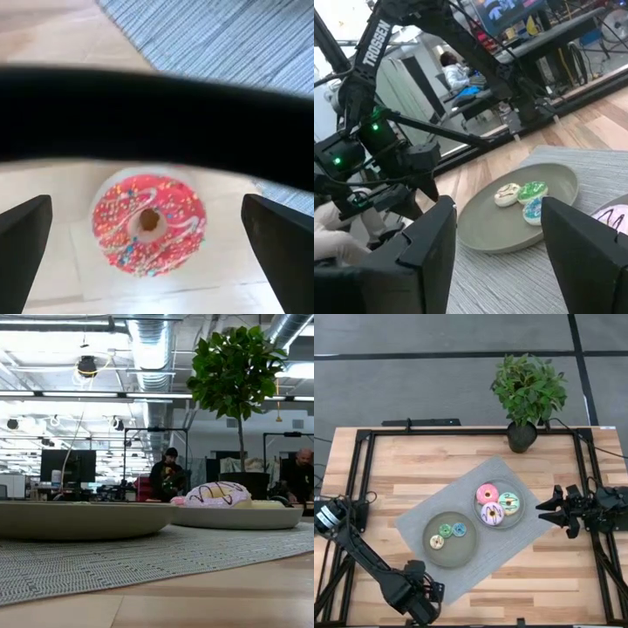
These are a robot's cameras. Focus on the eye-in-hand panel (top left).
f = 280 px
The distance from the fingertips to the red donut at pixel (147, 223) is 18 millimetres.
